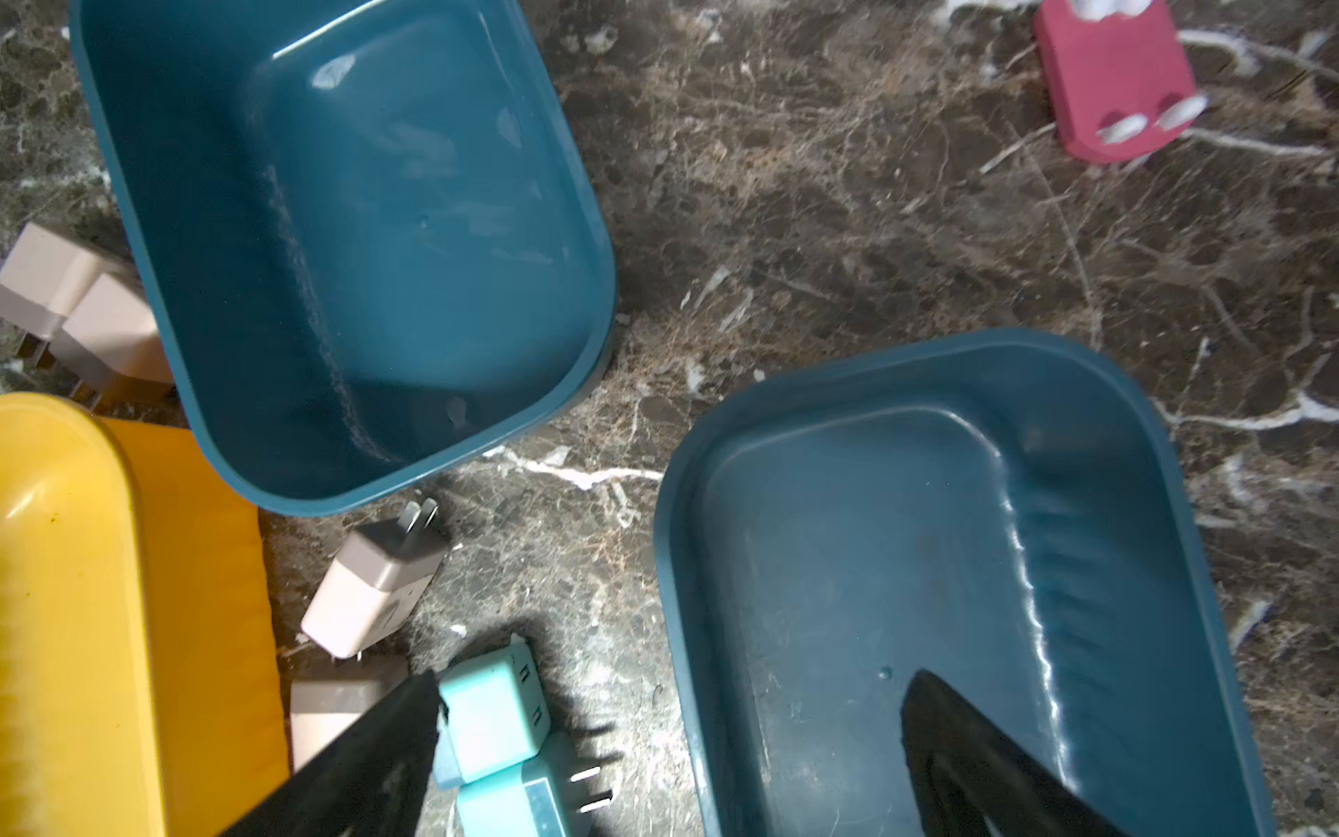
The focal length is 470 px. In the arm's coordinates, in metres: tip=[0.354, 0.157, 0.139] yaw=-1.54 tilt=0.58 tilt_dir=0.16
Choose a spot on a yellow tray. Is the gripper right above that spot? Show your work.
Yellow tray: at (141, 713)
Where the gripper would land: (680, 613)
Offset right in the picture ≈ -0.194 m
Offset up in the picture ≈ -0.039 m
Picture right, in the arm's axes = (cos(yaw), sin(yaw)) = (cos(-1.54), sin(-1.54)) = (0.031, -1.000)
Picture up, in the arm's axes = (-sin(yaw), cos(yaw)) = (1.000, 0.031)
Move = offset right × picture right + offset up × picture up = -0.194 × (0.031, -1.000) + (-0.039) × (1.000, 0.031) = (-0.045, 0.193) m
New position = tip + move = (0.354, 0.157) + (-0.045, 0.193) = (0.309, 0.350) m
Length of the move = √((-0.045)² + 0.193²) = 0.198 m
Lined up (within 0.02 m)? 0.198 ≥ 0.02, so no
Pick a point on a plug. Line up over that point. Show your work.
Plug: at (388, 559)
Where the gripper would land: (680, 613)
Offset right in the picture ≈ -0.120 m
Offset up in the picture ≈ 0.010 m
Picture right, in the arm's axes = (cos(yaw), sin(yaw)) = (cos(-1.54), sin(-1.54)) = (0.031, -1.000)
Picture up, in the arm's axes = (-sin(yaw), cos(yaw)) = (1.000, 0.031)
Move = offset right × picture right + offset up × picture up = -0.120 × (0.031, -1.000) + 0.010 × (1.000, 0.031) = (0.006, 0.120) m
New position = tip + move = (0.354, 0.157) + (0.006, 0.120) = (0.360, 0.277) m
Length of the move = √(0.006² + 0.120²) = 0.120 m
Already lined up (within 0.02 m)? 0.120 ≥ 0.02, so no
